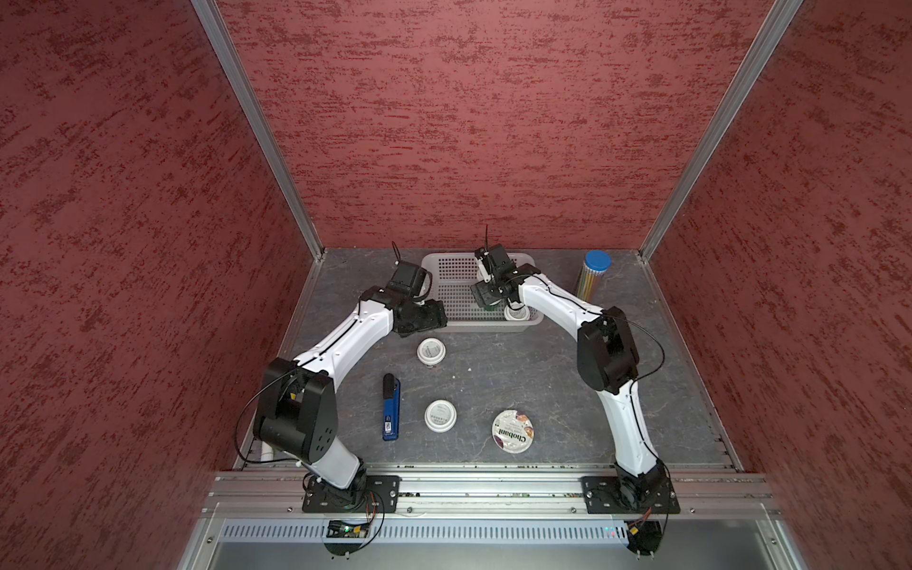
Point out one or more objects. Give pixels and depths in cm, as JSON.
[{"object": "wide Chobani yogurt tub", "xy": [513, 432], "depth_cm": 79.1}, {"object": "blue black stapler", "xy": [391, 385], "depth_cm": 86.5}, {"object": "yogurt cup", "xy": [441, 416], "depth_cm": 80.4}]
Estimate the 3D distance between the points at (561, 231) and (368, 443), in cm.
88.8
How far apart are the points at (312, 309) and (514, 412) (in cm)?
69.0
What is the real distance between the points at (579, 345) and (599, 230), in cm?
72.8
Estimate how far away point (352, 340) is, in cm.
52.7
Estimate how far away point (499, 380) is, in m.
0.930
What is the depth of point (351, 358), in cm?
52.6
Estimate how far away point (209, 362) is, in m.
0.753
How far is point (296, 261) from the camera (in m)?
1.147
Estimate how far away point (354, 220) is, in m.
1.177
